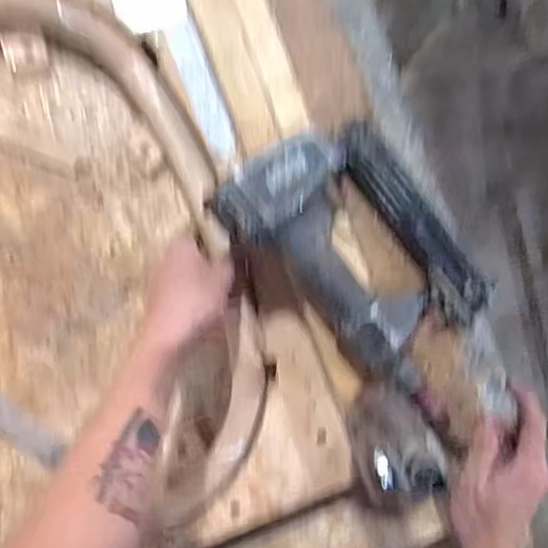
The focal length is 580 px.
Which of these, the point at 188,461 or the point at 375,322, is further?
the point at 188,461

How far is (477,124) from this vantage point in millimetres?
1585

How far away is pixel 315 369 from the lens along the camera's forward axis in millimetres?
561

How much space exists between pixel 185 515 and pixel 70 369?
0.19 meters

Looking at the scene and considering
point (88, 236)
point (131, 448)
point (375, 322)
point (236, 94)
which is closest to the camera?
point (131, 448)

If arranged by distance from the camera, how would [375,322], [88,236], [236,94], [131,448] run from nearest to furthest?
[131,448]
[375,322]
[236,94]
[88,236]

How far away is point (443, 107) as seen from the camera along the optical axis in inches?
58.46

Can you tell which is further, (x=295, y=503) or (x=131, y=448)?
(x=295, y=503)

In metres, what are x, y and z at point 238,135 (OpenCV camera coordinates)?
(-0.031, -0.126, 0.552)

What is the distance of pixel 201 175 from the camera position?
1.904ft

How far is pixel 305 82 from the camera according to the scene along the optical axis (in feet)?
1.80

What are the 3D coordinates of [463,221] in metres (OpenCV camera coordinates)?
(0.505, -0.138, 1.520)

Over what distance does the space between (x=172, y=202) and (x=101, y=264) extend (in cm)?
9.5

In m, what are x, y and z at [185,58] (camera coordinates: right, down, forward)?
(-0.083, -0.204, 0.584)

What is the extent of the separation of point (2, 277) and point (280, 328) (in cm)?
28.1

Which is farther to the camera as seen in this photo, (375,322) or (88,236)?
(88,236)

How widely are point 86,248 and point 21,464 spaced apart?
0.22m

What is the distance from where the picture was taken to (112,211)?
61.0 centimetres

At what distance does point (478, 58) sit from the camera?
5.154 feet

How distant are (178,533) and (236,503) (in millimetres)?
83

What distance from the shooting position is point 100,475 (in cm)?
37.0

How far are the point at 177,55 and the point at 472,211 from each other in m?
1.09

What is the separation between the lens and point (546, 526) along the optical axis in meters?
1.43
